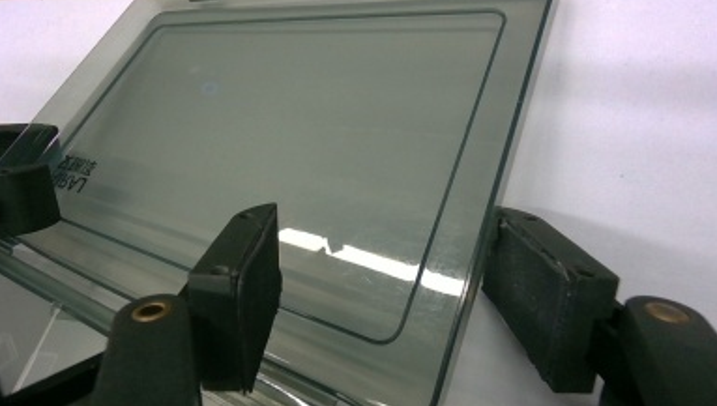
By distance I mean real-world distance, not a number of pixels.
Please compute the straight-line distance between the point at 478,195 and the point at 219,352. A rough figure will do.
Roughly 3 inches.

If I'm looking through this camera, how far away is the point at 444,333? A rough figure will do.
Roughly 4 inches.

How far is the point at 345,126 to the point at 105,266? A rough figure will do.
Roughly 4 inches.

